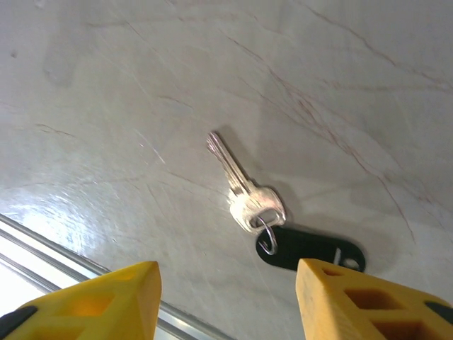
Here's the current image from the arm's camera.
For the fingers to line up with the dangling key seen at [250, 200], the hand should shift 1 cm to the right.
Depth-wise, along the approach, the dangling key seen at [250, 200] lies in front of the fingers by 4 cm.
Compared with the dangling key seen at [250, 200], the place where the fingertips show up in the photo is lower.
